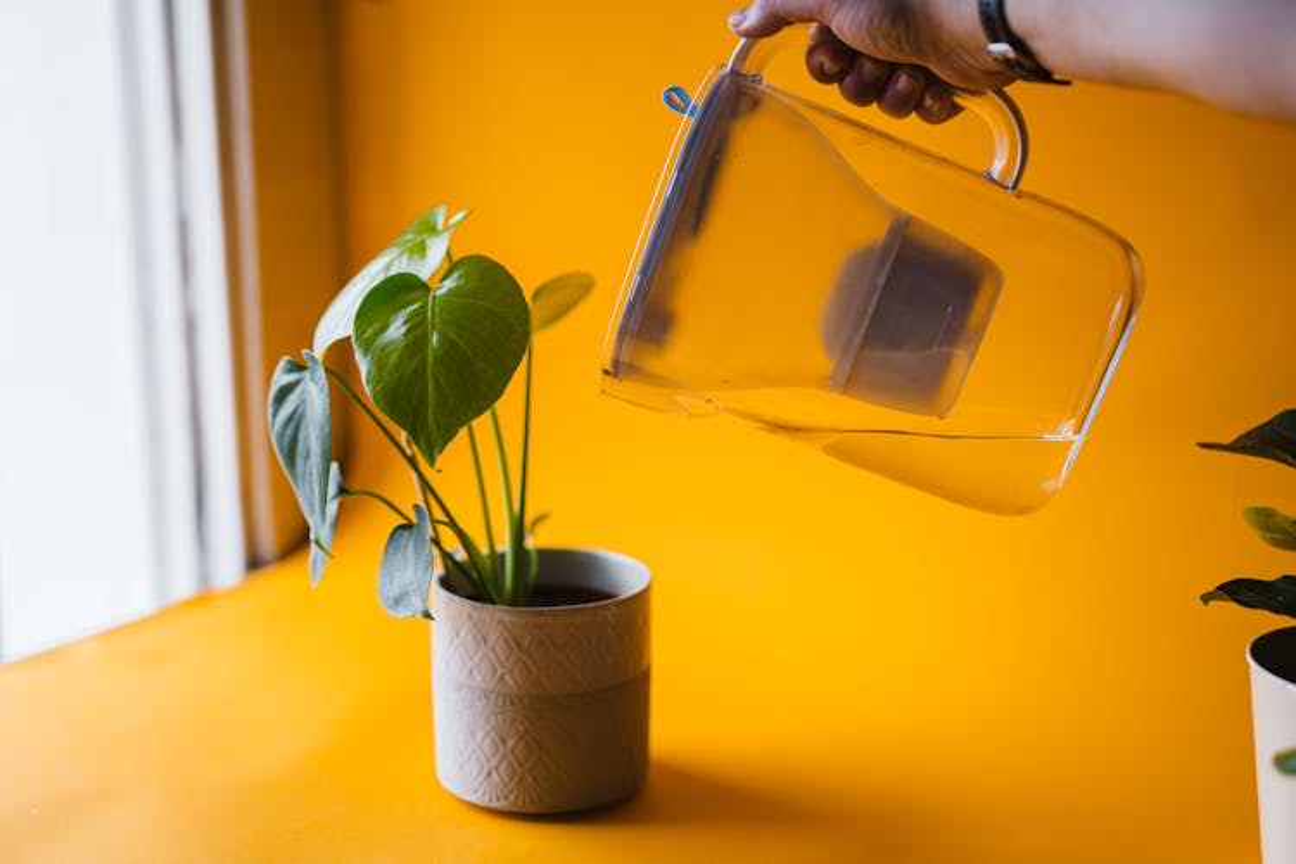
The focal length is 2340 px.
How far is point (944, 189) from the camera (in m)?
1.167
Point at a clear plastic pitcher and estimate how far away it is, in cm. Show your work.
Location: (873, 294)
Endpoints: (650, 216), (1106, 382)
Apparent span = sqrt((1106 - 650)^2 + (382 - 216)^2) = 485 px
Actual span: about 23.8 cm
Distance from the camera = focal length * actual span / apparent span = 2340 * 23.8 / 485 = 114.8 cm
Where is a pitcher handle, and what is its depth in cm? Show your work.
Location: (972, 101)
Endpoints: (736, 49), (1027, 146)
Apparent span = sqrt((1027 - 736)^2 + (146 - 49)^2) = 307 px
Actual span: about 15.5 cm
Distance from the camera = focal length * actual span / apparent span = 2340 * 15.5 / 307 = 118.1 cm
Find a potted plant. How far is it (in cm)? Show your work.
Location: (491, 591)
Endpoints: (377, 260), (579, 809)
Apparent span = sqrt((579 - 377)^2 + (809 - 260)^2) = 585 px
Actual span: about 33.0 cm
Distance from the camera = focal length * actual span / apparent span = 2340 * 33.0 / 585 = 132.0 cm
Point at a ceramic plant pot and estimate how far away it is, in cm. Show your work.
Location: (543, 688)
Endpoints: (495, 806), (605, 553)
Apparent span = sqrt((605 - 495)^2 + (806 - 553)^2) = 276 px
Actual span: about 15.7 cm
Distance from the camera = focal length * actual span / apparent span = 2340 * 15.7 / 276 = 133.1 cm
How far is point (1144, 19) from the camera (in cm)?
104.2
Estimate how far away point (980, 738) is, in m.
1.504
